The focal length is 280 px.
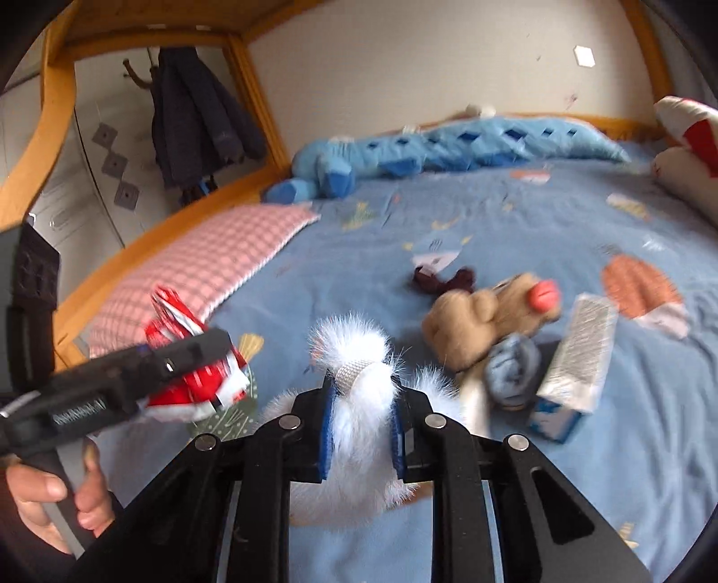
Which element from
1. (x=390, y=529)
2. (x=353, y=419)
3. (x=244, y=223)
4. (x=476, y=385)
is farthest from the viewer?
(x=244, y=223)

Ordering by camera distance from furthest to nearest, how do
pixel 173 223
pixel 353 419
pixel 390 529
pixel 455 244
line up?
pixel 173 223
pixel 455 244
pixel 390 529
pixel 353 419

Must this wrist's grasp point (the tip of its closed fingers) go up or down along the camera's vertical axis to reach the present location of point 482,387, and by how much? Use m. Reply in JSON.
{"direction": "down", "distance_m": 0.028}

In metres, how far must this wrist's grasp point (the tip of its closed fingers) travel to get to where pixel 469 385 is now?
0.104

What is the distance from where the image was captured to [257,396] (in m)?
0.286

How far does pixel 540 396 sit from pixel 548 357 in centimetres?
4.8

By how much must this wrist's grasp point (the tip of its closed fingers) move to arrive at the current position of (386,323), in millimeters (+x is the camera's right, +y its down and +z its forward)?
(33, -10, 201)

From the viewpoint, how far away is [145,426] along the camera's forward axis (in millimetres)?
273

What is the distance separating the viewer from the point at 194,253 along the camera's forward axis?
0.525 m

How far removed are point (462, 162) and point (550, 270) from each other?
2.327ft

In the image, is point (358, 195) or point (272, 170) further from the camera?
point (272, 170)

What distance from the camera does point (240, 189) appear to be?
0.973 metres

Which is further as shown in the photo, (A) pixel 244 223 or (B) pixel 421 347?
(A) pixel 244 223

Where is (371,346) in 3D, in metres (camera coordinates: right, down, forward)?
(0.006, 0.019, 0.113)

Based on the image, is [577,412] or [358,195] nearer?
[577,412]

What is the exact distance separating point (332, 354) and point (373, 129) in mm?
1214

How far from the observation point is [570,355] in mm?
145

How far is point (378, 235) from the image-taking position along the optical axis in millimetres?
581

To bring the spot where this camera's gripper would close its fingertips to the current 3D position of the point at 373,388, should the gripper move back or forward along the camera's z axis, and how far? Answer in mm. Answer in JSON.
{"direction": "back", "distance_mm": 36}

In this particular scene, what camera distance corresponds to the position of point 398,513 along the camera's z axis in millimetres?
151

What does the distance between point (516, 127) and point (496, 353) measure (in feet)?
3.134

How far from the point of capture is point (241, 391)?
0.132 metres

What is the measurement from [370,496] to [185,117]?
124.4cm

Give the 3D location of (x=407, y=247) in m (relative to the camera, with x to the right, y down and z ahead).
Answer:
(0.089, -0.096, 0.484)

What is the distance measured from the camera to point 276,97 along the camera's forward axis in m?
1.028

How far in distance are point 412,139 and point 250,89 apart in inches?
32.16

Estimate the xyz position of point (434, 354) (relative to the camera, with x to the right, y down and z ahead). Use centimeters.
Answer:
(7.6, 5.4, 26.5)
